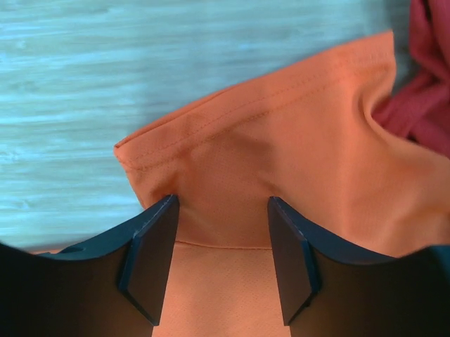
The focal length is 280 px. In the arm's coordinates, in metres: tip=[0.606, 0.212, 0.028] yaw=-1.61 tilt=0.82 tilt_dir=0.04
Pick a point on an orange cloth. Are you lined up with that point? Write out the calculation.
Orange cloth: pixel (291, 133)
Where the gripper would land if lowered vertically: (220, 201)
Offset right in the image ≈ 0.036 m
Offset up in the image ≈ 0.036 m
Image right, in the arm's axes = (cos(yaw), sin(yaw)) = (cos(-1.61), sin(-1.61)) = (-0.039, -0.999)
Image up, in the arm's axes = (-sin(yaw), cos(yaw)) = (0.999, -0.039)
Move = offset right × image right + offset up × image up = 0.036 × (-0.039, -0.999) + 0.036 × (0.999, -0.039) = (0.035, -0.037) m
Target = tip + move = (0.606, 0.212) + (0.035, -0.037) = (0.641, 0.175) m
Length of the move = √(0.035² + (-0.037)²) = 0.051 m
Lined up (within 0.02 m)? 0.051 ≥ 0.02, so no
